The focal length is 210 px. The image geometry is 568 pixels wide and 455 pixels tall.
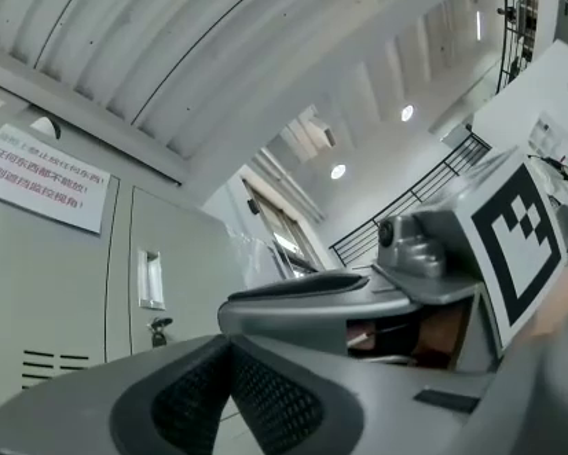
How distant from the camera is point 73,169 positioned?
0.22 metres

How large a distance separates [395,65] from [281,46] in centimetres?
472.1

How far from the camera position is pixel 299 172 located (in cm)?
538.0

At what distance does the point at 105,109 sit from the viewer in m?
0.85

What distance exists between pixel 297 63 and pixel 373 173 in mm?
5520

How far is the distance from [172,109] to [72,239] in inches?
50.94

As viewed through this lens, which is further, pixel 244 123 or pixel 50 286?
pixel 244 123

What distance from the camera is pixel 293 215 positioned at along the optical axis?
5790 millimetres

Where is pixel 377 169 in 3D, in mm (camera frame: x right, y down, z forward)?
(2761, -1643, 5972)

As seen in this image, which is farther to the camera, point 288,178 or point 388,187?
point 388,187

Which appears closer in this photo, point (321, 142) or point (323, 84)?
point (323, 84)

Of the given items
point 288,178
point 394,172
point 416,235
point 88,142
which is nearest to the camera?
point 416,235

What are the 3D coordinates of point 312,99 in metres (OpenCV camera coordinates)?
(0.215, -0.810, 1.234)

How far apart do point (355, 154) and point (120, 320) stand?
22.386 ft

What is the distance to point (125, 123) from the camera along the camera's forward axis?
0.98 metres

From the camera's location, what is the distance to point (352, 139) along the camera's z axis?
5355 mm

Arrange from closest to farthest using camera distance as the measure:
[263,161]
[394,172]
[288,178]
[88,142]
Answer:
[88,142] < [263,161] < [288,178] < [394,172]

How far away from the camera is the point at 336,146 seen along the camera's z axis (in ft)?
17.37

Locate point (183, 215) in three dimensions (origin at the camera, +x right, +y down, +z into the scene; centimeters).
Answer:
(-22.3, -2.8, 42.7)

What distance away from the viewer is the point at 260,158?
4.16 metres

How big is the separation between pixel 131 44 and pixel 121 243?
125.3 centimetres

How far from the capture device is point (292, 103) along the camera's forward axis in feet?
3.94

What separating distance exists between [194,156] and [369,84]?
482.2cm
